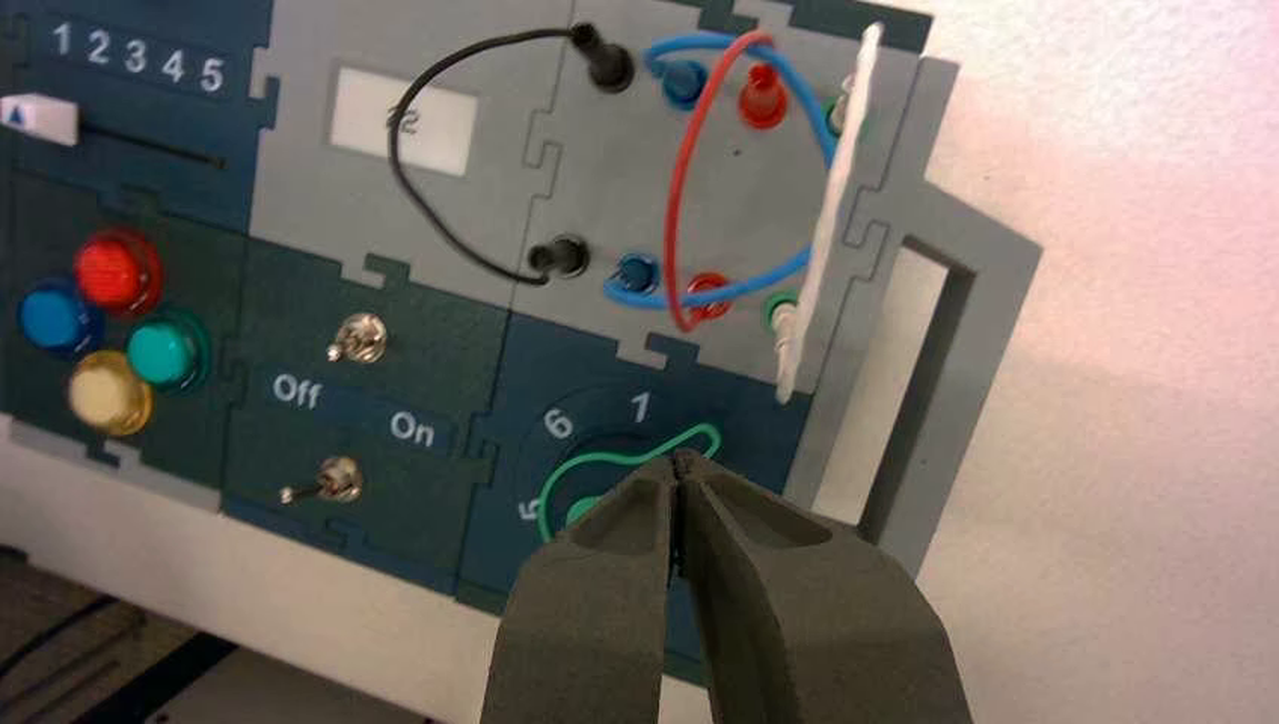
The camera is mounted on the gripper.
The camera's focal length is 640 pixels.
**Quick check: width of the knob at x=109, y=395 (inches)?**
About 1.3 inches across.

